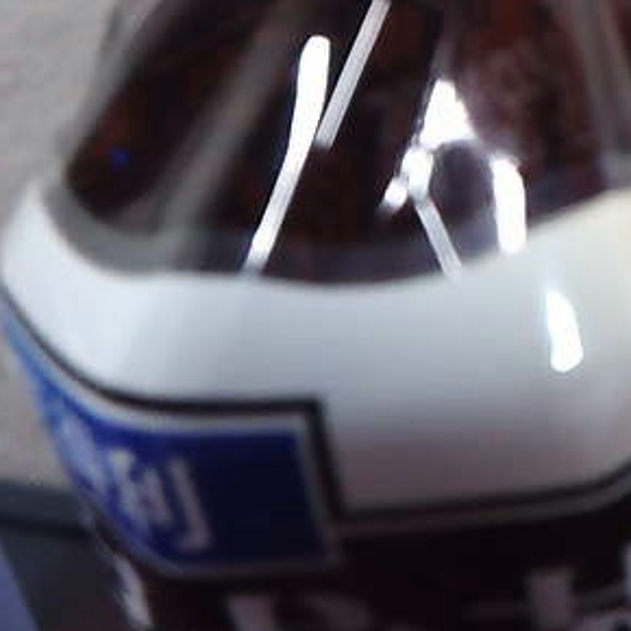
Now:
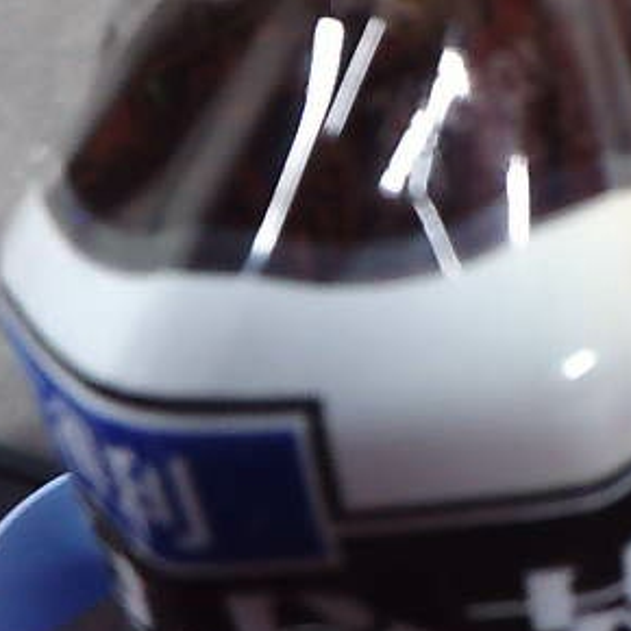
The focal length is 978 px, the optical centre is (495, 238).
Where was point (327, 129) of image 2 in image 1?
moved
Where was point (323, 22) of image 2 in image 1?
moved
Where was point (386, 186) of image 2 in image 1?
moved
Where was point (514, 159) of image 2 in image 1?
moved
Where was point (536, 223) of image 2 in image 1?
moved
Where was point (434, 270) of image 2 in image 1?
moved
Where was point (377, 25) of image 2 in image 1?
moved
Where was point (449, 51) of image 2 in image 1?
moved
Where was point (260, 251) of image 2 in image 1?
moved
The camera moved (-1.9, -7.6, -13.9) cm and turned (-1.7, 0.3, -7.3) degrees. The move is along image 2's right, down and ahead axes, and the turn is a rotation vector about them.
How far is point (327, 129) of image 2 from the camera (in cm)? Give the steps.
Same point in image 1: it moved, so can't triangulate
Estimated depth ≈ 5.5 cm
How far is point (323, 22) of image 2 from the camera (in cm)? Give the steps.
Same point in image 1: it moved, so can't triangulate
Estimated depth ≈ 5.6 cm
